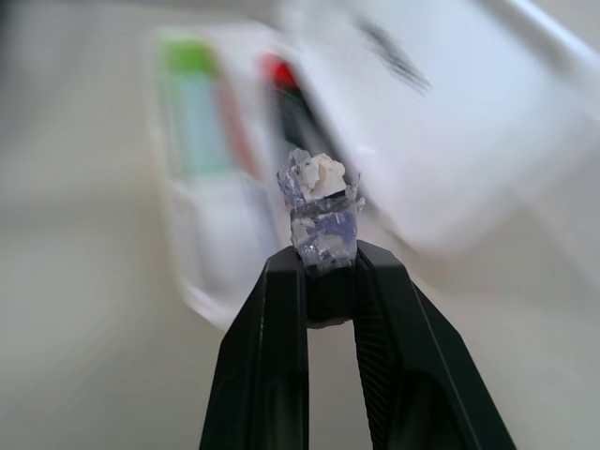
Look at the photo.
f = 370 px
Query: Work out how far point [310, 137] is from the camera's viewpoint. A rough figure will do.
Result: 20 centimeters
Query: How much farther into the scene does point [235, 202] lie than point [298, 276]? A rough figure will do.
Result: 10 centimeters
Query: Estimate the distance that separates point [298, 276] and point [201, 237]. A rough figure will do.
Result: 10 centimeters
